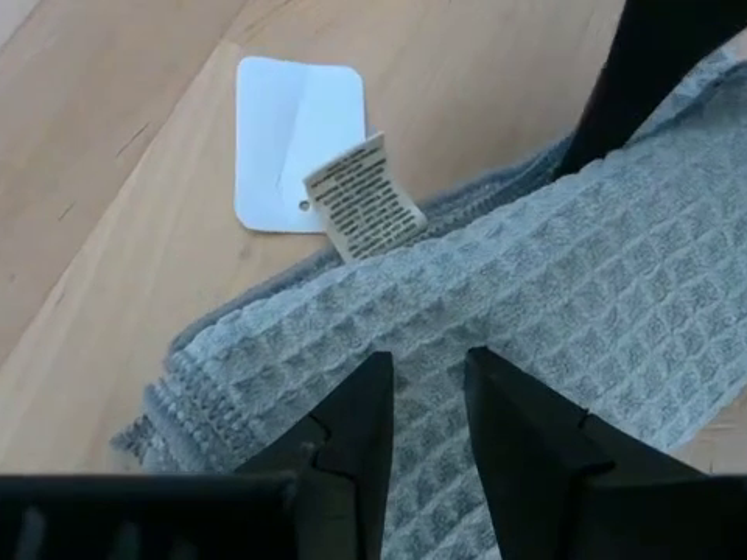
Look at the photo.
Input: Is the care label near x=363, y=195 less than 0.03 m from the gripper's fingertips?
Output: No
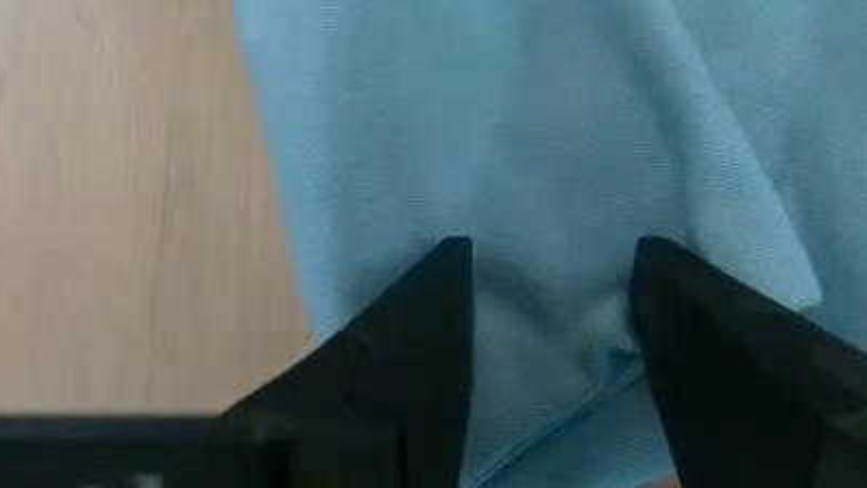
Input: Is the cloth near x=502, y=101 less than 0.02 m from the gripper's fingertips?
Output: No
